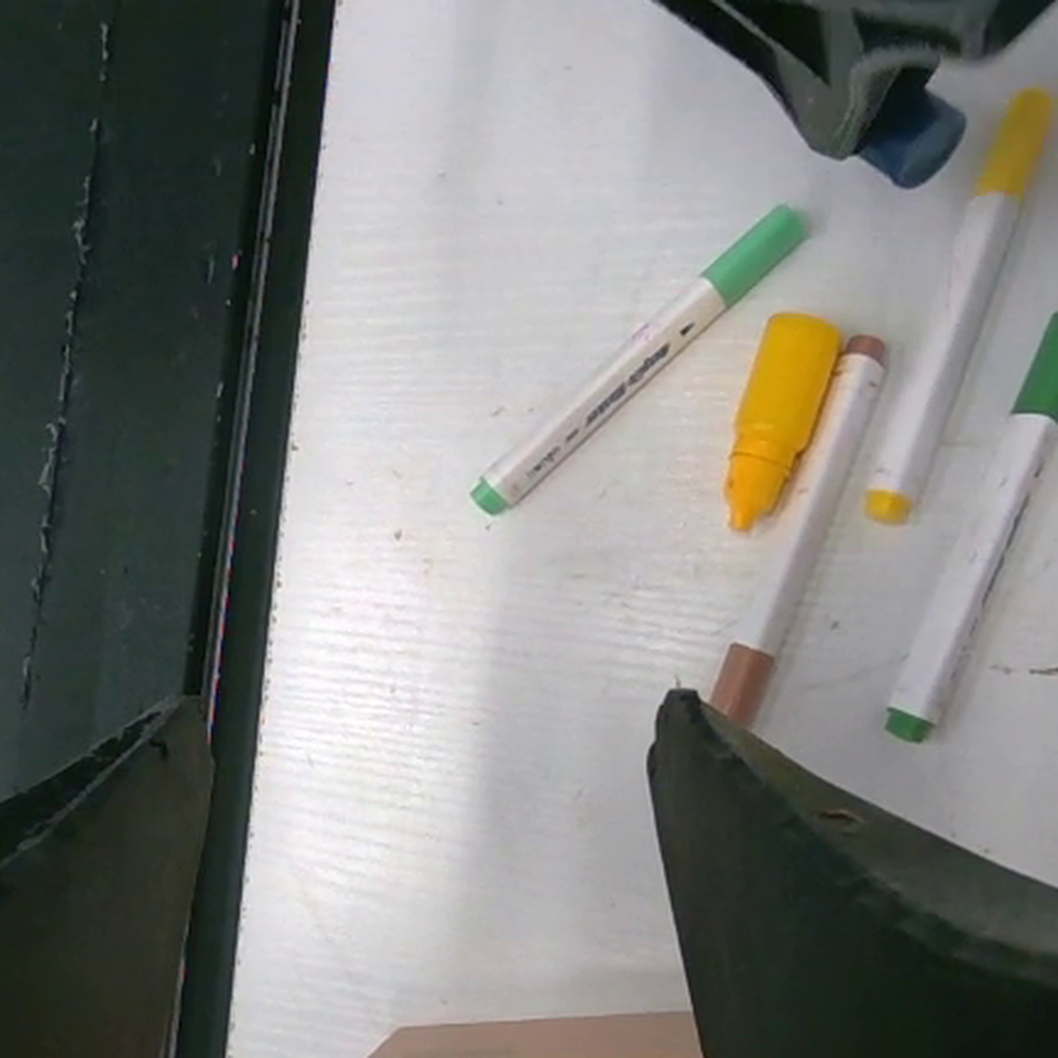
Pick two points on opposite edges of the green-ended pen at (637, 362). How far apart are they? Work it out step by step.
Real size ≈ 12.2 cm
Edges: (481, 506), (796, 216)
Size in pixels = √((796 − 481)² + (506 − 216)²) = 428 px
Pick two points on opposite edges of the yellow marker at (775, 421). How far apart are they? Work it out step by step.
Real size ≈ 6.1 cm
Edges: (739, 531), (810, 317)
Size in pixels = √((810 − 739)² + (531 − 317)²) = 225 px
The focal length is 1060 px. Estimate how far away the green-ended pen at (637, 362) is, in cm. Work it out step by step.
Distance from the camera = focal length × real size / size in pixels = 1060 × 12.2 / 428 = 30.2 cm
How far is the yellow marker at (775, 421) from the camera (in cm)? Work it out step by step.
Distance from the camera = focal length × real size / size in pixels = 1060 × 6.1 / 225 = 28.7 cm
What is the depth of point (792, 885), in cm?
9.1
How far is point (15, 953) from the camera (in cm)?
8.0
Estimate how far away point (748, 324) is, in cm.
30.8
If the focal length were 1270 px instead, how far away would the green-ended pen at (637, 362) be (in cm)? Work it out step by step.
Distance from the camera = focal length × real size / size in pixels = 1270 × 12.2 / 428 = 36.2 cm
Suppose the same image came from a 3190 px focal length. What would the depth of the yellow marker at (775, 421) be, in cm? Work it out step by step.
Distance from the camera = focal length × real size / size in pixels = 3190 × 6.1 / 225 = 86.5 cm
